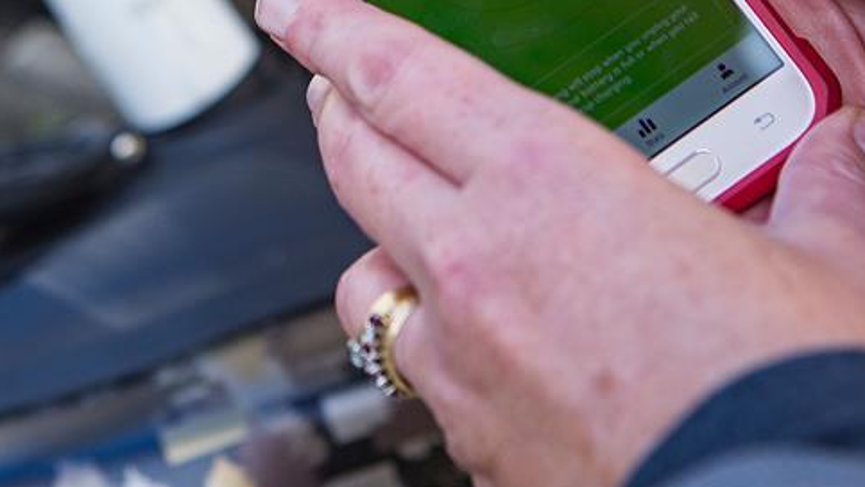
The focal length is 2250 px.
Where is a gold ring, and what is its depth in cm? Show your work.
Position in the image: (384, 342)
Edges: (382, 393), (393, 289)
Size in pixels = √((393 - 382)² + (393 - 289)²) = 105 px
True size ≈ 2.1 cm
Depth = focal length · true size / size in pixels = 2250 · 2.1 / 105 = 45.0 cm
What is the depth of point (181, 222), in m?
0.604
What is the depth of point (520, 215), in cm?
41.1
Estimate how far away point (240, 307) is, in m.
0.567
